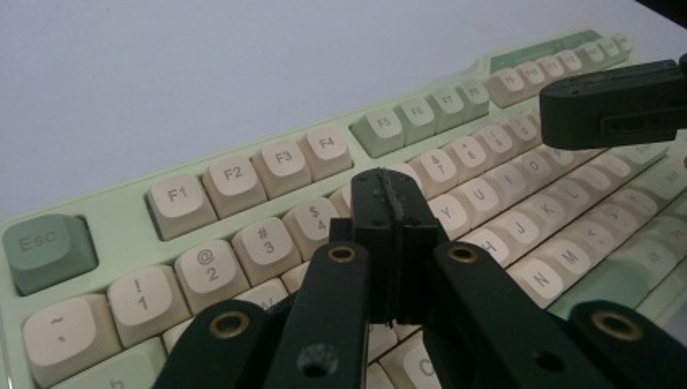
(1) Which object has the greater depth, the keyboard at 235,174 or pixel 135,159? Tell me briefly.
Solution: Pixel 135,159.
(2) camera to pixel 185,227 distance pls
Use centimeters. No need to be exact. Tell me briefly.
Solution: About 11 cm from the camera.
(3) What depth would a depth sensor at the camera report for pixel 661,269, in centimeters? No need to be exact. Tell me briefly.
Solution: The camera is 14 cm from pixel 661,269.
(4) What's the range from the camera to pixel 201,245, in centimeters? No need to be exact. Tell me briefly.
Solution: It's roughly 11 cm from the lens.
(5) Give the 3D distance separating pixel 281,252 and the keyboard at 235,174. Use centimeters. No need to be exact. Tell me briefly.
Solution: I'd say 3 cm.
(6) Pixel 136,114 vs pixel 281,252: how much deeper into the scene is the first, in centimeters? No need to be exact. Tell me briefly.
Solution: I'd say 7 cm.
(7) In this picture, how far from the camera is pixel 198,125, in centimeters? No need to be exact. Tell me briefly.
Solution: 18 cm from the camera.
